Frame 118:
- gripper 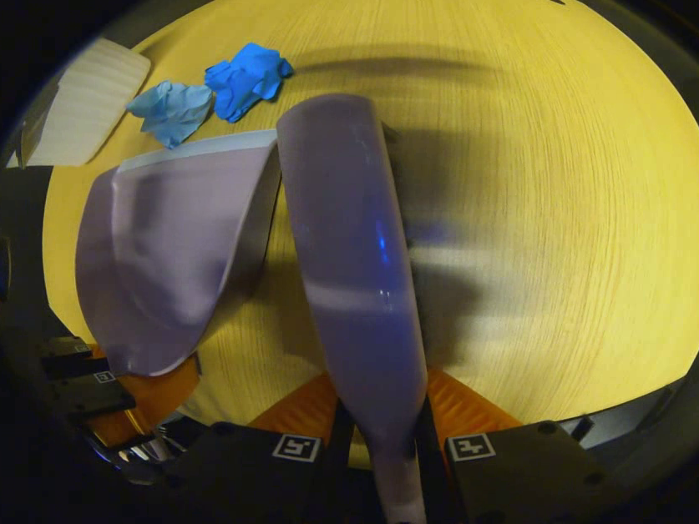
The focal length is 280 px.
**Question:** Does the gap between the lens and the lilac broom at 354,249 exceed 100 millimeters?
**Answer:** no

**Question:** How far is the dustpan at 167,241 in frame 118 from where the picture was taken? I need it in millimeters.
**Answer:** roughly 162 millimeters

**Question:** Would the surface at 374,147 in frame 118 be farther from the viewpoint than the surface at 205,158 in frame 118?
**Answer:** no

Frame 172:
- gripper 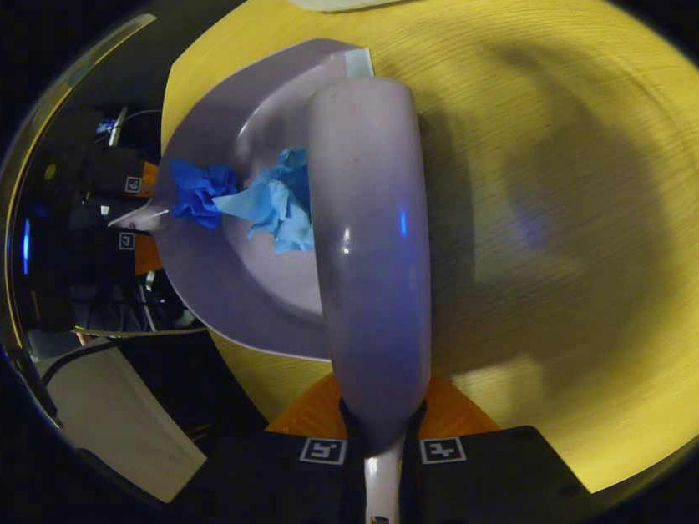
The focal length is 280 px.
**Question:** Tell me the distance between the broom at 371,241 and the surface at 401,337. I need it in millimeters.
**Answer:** roughly 37 millimeters

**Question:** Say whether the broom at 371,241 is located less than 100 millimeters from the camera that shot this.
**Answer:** yes

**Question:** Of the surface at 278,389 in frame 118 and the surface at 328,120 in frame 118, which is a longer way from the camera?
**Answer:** the surface at 278,389 in frame 118

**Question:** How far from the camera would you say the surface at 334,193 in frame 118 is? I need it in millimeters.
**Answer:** roughly 79 millimeters

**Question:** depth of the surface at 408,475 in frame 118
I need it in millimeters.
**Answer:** roughly 85 millimeters

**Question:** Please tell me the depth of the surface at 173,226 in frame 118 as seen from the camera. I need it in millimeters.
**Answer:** roughly 159 millimeters

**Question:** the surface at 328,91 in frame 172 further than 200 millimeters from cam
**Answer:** no

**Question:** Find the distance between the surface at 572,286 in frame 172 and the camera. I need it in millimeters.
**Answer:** roughly 95 millimeters

